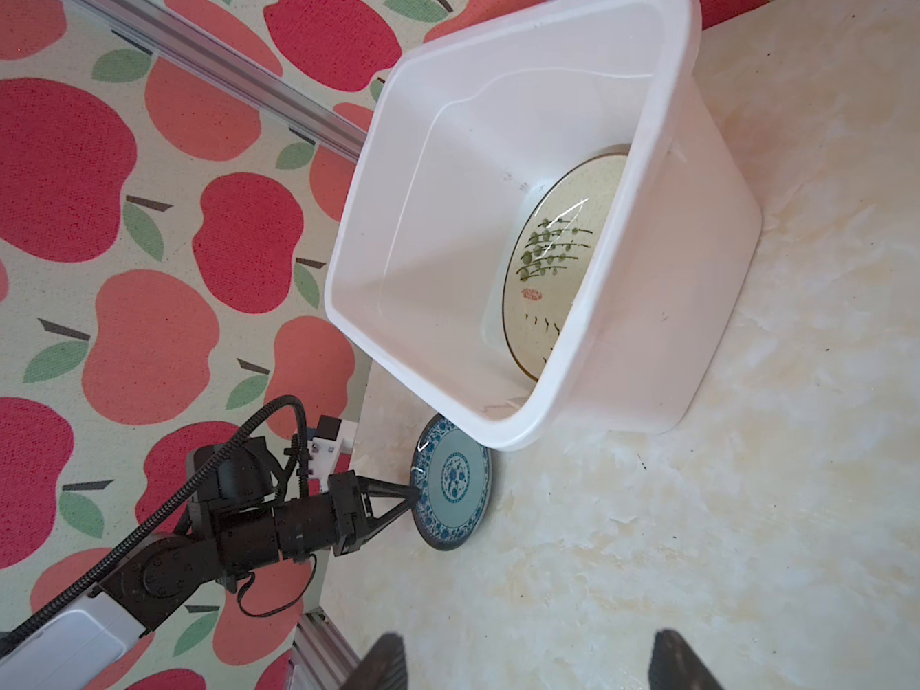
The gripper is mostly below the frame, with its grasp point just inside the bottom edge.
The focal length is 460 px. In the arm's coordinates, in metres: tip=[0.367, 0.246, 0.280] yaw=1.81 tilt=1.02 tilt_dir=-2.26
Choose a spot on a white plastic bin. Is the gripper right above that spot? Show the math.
White plastic bin: pixel (562, 81)
Going straight down, the gripper lands at: (828, 577)
Error right in the image ~ -0.079 m
Error up in the image ~ 0.305 m
Image right, in the arm's axes = (cos(yaw), sin(yaw)) = (cos(1.81), sin(1.81)) = (-0.237, 0.972)
Image up, in the arm's axes = (-sin(yaw), cos(yaw)) = (-0.972, -0.237)
Move = error right * image right + error up * image up = -0.079 * (-0.237, 0.972) + 0.305 * (-0.972, -0.237) = (-0.278, -0.149) m
Target = tip + move = (0.367, 0.246) + (-0.278, -0.149) = (0.089, 0.097) m
Distance to move = sqrt((-0.278)**2 + (-0.149)**2) = 0.315 m
Lined up (within 0.02 m)? 0.315 >= 0.02, so no
